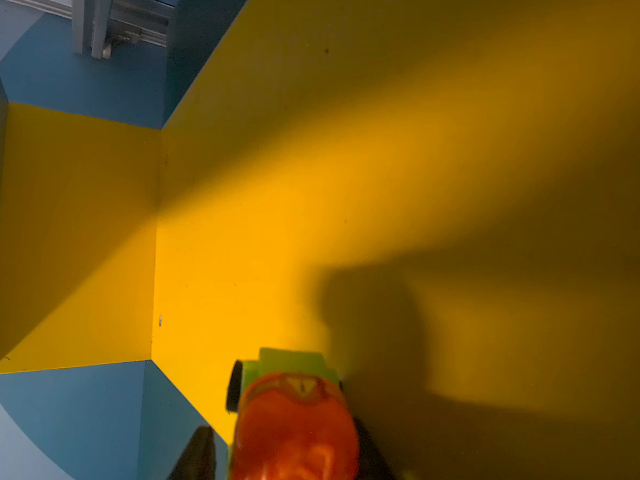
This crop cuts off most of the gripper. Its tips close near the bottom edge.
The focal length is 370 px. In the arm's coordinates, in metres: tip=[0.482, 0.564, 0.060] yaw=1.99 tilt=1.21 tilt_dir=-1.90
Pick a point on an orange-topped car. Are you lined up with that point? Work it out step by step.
Orange-topped car: pixel (293, 475)
Where the gripper would land if lowered straight down: (336, 430)
Error right in the picture ≈ 0.028 m (measured parallel to the ground, though from here the point appears left of the landing spot)
Error up in the picture ≈ 0.003 m
Picture right, in the arm's axes = (cos(yaw), sin(yaw)) = (cos(1.99), sin(1.99)) = (-0.407, 0.913)
Picture up, in the arm's axes = (-sin(yaw), cos(yaw)) = (-0.913, -0.407)
Move = error right × picture right + error up × picture up = 0.028 × (-0.407, 0.913) + 0.003 × (-0.913, -0.407) = (-0.014, 0.024) m
Target = tip + move = (0.482, 0.564) + (-0.014, 0.024) = (0.468, 0.588) m
Length of the move = √((-0.014)² + 0.024²) = 0.028 m
Lined up (within 0.02 m)? 0.028 ≥ 0.02, so no
